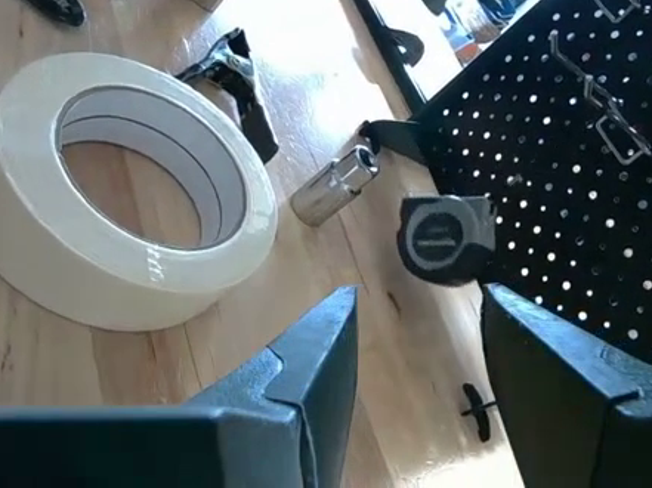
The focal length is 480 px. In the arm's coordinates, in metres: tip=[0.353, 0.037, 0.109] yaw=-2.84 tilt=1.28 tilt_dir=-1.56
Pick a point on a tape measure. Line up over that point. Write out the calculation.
Tape measure: pixel (447, 222)
Going straight down, the gripper lands at: (164, 456)
Gap right in the picture ≈ 0.120 m
Gap up in the picture ≈ 0.170 m
Picture right, in the arm's axes = (cos(yaw), sin(yaw)) = (cos(-2.84), sin(-2.84)) = (-0.955, -0.297)
Picture up, in the arm's axes = (-sin(yaw), cos(yaw)) = (0.297, -0.955)
Move = gap right × picture right + gap up × picture up = 0.120 × (-0.955, -0.297) + 0.170 × (0.297, -0.955) = (-0.064, -0.198) m
Target = tip + move = (0.353, 0.037) + (-0.064, -0.198) = (0.289, -0.161) m
Length of the move = √((-0.064)² + (-0.198)²) = 0.208 m
Lined up to begin with (within 0.02 m)? 0.208 ≥ 0.02, so no
